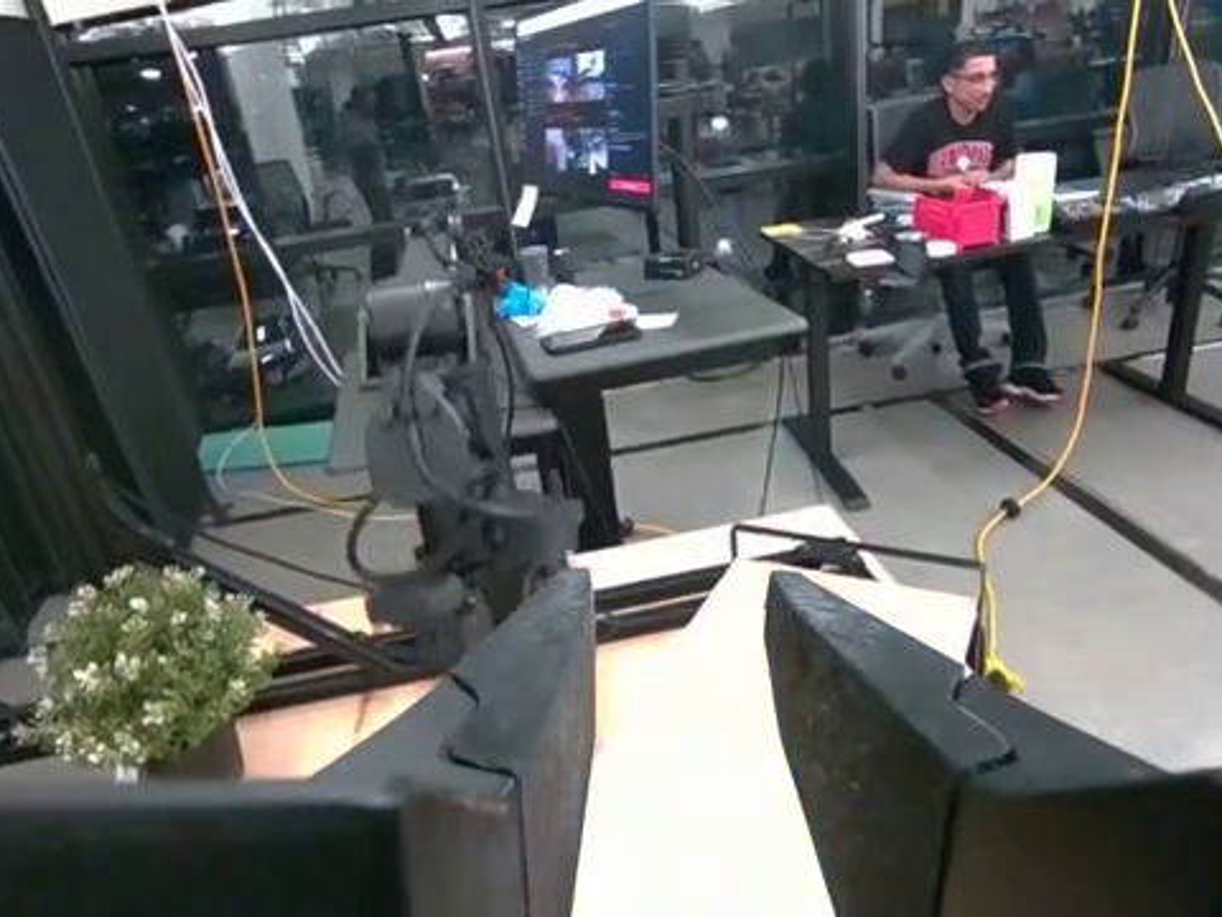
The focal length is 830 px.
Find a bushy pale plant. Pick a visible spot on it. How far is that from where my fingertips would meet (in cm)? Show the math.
Where the fingertips would meet: at (694, 601), depth ≈ 10.9 cm
Bushy pale plant: at (154, 661), depth ≈ 64.3 cm
Ahead = object depth - fingertip depth = 64.3 - 10.9 = 53.4 cm
Right of the fingertips ≈ -37.3 cm
Down from the fingertips ≈ 13.9 cm
Distance = √(ahead² + right² + down²) = √(53.4² + (-37.3)² + 13.9²) = 66.6 cm
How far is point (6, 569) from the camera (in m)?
2.66
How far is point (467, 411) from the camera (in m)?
0.54
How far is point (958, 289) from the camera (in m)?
3.24
